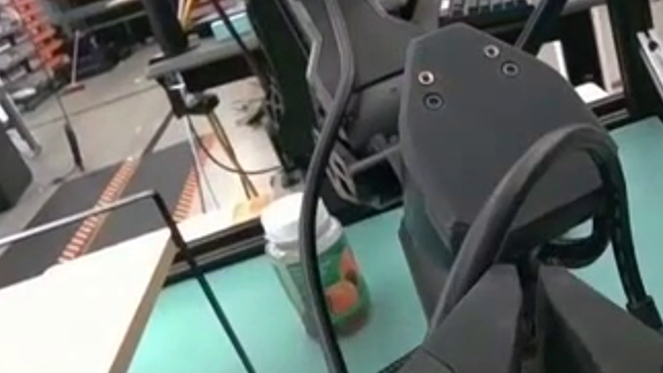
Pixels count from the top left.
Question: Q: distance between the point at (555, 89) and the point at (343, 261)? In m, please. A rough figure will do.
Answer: 0.37

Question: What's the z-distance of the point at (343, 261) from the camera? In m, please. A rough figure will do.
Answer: 0.56

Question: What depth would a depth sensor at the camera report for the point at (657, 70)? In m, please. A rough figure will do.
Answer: 0.64

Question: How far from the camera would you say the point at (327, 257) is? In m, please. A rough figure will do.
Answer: 0.55

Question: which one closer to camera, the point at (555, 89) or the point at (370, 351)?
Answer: point at (555, 89)

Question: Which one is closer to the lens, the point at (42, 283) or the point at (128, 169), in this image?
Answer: point at (42, 283)

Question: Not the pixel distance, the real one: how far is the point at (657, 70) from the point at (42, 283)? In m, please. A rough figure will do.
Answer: 0.58

